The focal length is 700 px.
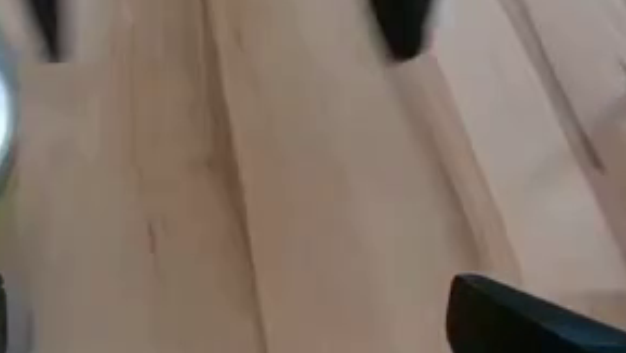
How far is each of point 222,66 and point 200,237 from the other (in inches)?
2.97

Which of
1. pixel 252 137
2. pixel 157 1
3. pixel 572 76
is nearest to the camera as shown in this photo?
pixel 252 137

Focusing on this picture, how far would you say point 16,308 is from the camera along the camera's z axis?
0.183m

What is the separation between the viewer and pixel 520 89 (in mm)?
308

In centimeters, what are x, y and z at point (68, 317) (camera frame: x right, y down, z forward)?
(-6.8, 3.9, 18.7)

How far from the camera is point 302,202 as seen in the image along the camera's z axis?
0.238m

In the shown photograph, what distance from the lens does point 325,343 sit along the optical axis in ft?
0.692

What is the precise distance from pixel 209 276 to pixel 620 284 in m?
0.145

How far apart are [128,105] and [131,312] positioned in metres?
0.078

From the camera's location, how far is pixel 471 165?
27.4 cm

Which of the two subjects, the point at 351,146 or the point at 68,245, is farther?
the point at 351,146

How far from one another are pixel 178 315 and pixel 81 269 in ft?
0.103

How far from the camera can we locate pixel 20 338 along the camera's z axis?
0.585 ft

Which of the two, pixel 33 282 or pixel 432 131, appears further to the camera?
pixel 432 131

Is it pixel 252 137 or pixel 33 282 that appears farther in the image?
pixel 252 137

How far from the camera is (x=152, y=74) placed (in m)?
0.249

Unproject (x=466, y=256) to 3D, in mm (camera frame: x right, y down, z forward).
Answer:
(50, 27, 248)

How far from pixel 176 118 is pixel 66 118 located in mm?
38

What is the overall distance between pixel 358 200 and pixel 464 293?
138 millimetres

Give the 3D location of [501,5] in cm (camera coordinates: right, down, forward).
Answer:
(8.2, -7.7, 33.8)

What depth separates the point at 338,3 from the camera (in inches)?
12.02

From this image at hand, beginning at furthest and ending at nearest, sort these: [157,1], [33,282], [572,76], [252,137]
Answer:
1. [572,76]
2. [157,1]
3. [252,137]
4. [33,282]

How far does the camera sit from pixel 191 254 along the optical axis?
21.2cm
